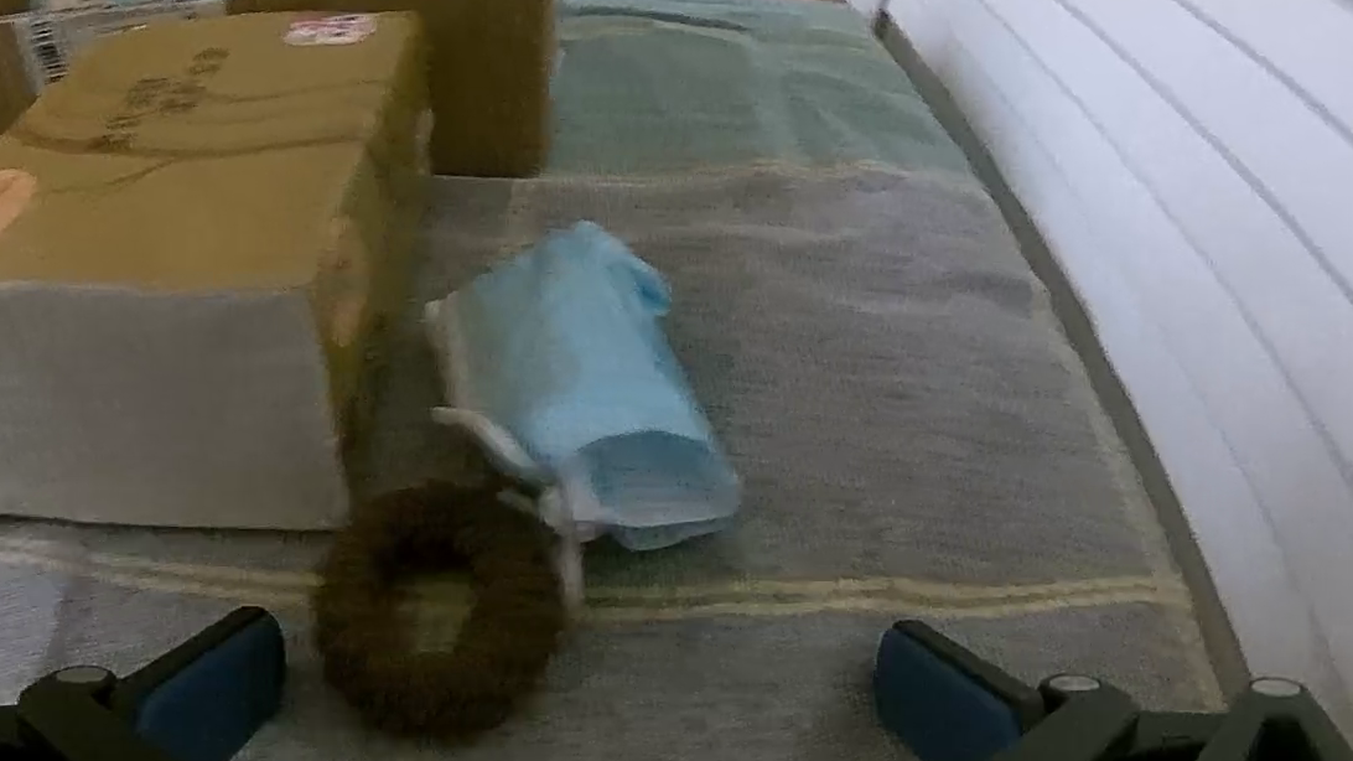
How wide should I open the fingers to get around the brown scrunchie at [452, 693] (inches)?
1.6 inches.
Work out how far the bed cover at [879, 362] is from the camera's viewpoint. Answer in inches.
8.1 inches.
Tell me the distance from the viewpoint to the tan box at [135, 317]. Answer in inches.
5.3 inches.
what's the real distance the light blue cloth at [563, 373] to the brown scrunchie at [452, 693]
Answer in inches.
2.2 inches.
